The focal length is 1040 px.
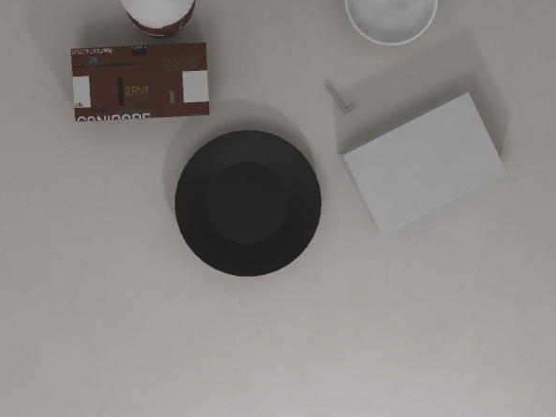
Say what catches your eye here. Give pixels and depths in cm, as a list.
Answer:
- box [140,81]: 127.2 cm
- bowl [390,2]: 135.1 cm
- plate [248,203]: 135.5 cm

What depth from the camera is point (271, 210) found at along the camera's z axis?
1358 millimetres

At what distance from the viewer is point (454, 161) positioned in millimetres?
1333

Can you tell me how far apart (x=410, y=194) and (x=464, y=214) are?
3.87 inches

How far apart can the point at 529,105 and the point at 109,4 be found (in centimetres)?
56.5

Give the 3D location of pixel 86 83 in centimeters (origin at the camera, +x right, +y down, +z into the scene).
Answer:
(-23.5, -15.4, 126.6)

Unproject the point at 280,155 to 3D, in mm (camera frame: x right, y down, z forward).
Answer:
(3, -69, 1344)

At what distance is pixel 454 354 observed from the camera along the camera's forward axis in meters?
1.399

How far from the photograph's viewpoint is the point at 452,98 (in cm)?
133.5

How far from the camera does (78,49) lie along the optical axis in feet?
4.141

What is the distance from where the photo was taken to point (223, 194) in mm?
1351

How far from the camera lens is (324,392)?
138.7 centimetres

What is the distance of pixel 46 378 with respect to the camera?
1353 mm

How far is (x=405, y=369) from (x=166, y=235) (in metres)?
0.365
